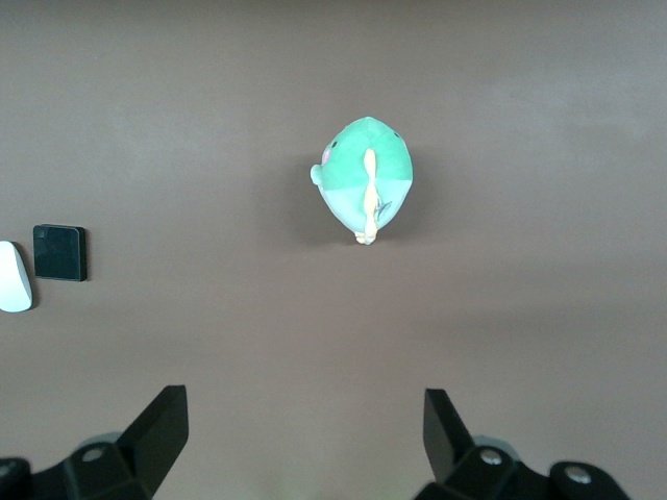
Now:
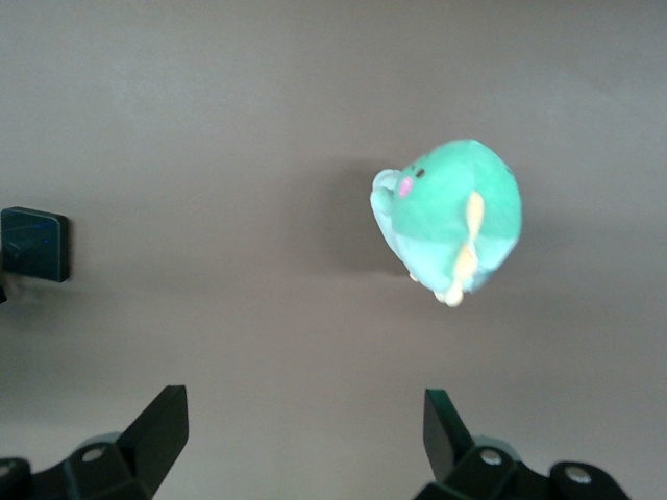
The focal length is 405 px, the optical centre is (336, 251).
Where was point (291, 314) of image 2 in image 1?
[268, 287]
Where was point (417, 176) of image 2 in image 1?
[332, 147]
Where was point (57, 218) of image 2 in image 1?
[77, 228]
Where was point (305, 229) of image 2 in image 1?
[272, 215]
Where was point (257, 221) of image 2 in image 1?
[233, 213]
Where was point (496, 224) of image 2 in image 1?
[388, 169]
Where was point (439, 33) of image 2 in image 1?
[353, 55]
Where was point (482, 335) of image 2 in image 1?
[427, 288]
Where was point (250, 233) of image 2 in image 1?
[229, 224]
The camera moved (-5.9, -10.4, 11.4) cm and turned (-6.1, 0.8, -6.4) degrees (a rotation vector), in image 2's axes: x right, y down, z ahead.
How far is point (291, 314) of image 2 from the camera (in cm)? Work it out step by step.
Same point in image 1: (268, 287)
Lens distortion: small
With the camera's turn undone = (268, 287) rotated by (6.1, -0.8, 6.4) degrees = (261, 236)
Disparity in y = 236 − 314 = -78 px
Pixels from centre = 236 − 251 = -15 px
Depth = (focal length × move down − pixels from centre × move ahead) ÷ disparity = (405 × (-10.4) − (-15) × 11.4) ÷ (-78) = (-4212 − (-171)) ÷ (-78) = -4041 ÷ (-78) = 51.8 cm
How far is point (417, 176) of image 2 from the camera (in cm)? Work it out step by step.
Same point in image 1: (332, 147)
Lens distortion: small
With the camera's turn undone = (332, 147) rotated by (6.1, -0.8, 6.4) degrees = (341, 100)
Disparity in x = 341 − 417 = -76 px
Pixels from centre = 341 − 336 = 5 px
Depth = (focal length × move right − pixels from centre × move ahead) ÷ disparity = (405 × (-5.9) − 5 × 11.4) ÷ (-76) = (-2389.5 − 57) ÷ (-76) = -2446.5 ÷ (-76) = 32.2 cm
